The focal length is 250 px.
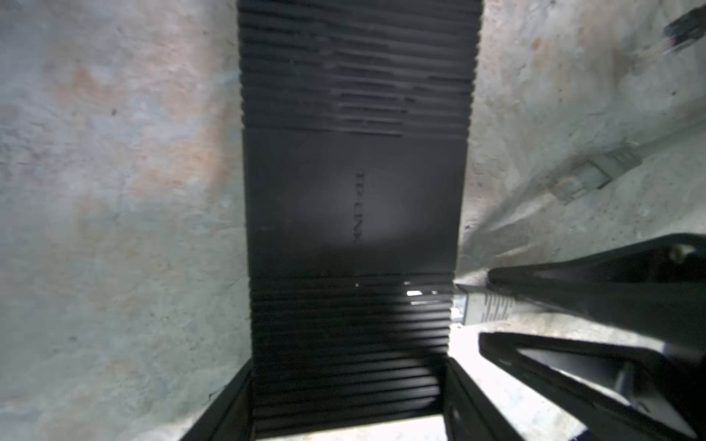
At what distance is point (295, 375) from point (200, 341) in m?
0.04

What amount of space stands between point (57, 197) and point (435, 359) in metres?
0.13

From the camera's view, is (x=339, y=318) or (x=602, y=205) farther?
(x=602, y=205)

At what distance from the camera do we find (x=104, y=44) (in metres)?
0.07

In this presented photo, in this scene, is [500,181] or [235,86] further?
[500,181]

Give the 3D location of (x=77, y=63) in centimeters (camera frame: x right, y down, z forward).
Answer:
(-8.0, -4.5, 7.3)

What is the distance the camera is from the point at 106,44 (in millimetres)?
74

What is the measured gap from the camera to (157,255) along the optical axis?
8.7 cm

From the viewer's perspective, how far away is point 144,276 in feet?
0.28

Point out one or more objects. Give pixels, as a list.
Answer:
- black switch (351, 213)

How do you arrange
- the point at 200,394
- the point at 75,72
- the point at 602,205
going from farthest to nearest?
1. the point at 602,205
2. the point at 200,394
3. the point at 75,72

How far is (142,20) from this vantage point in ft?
0.25

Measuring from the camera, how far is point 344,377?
7.8cm

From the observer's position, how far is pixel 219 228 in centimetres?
9.0

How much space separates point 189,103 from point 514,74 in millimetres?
132

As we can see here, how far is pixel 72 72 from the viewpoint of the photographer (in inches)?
2.89

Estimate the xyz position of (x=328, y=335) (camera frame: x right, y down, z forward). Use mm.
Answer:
(-6, 31, 76)

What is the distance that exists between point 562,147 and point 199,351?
0.612 ft
